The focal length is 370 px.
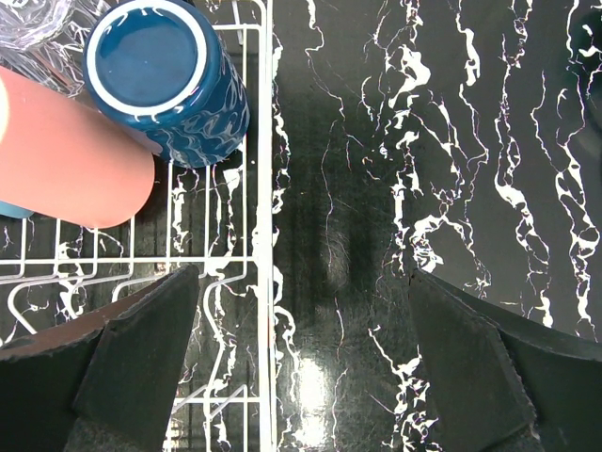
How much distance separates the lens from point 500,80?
1.074 ft

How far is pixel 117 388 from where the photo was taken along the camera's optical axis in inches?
3.41

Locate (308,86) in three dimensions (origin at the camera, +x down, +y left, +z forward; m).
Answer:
(-0.126, -0.003, 0.323)

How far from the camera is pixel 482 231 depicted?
320mm

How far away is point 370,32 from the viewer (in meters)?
0.327

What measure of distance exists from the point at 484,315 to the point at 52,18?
0.269 m

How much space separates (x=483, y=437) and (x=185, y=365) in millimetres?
272

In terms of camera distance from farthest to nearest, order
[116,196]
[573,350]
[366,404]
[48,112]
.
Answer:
[366,404], [116,196], [48,112], [573,350]

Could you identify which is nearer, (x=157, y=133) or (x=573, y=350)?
(x=573, y=350)

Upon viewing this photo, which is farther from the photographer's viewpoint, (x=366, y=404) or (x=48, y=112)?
(x=366, y=404)

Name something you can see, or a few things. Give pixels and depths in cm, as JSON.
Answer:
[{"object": "navy mug", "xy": [165, 80], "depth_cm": 20.9}, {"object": "tumbler", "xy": [66, 159], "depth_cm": 20.2}]

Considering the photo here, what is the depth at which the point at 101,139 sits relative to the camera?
22.7cm

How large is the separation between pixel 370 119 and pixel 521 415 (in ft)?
0.939

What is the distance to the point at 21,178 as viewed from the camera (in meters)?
0.185

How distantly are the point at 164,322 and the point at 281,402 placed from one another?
0.748ft

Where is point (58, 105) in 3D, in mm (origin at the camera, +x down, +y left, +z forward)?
(-67, 133, 197)

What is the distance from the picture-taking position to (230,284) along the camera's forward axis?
0.313 metres

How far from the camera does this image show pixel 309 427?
0.308 m
